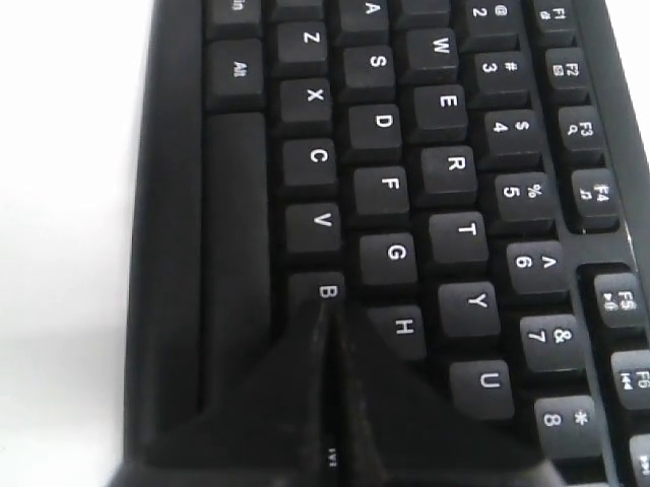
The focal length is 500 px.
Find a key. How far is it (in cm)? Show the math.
Pixel: (234, 61)
Opposite edges: (206, 75), (263, 75)
Apparent size = 263 − 206 = 57 px
True size ≈ 1.7 cm
Depth = focal length × true size ÷ apparent size = 500 × 1.7 ÷ 57 = 14.9 cm
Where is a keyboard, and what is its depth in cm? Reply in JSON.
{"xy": [428, 164], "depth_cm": 13.7}
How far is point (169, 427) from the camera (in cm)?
12.2
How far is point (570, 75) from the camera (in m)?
0.145
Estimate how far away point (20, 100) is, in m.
0.160
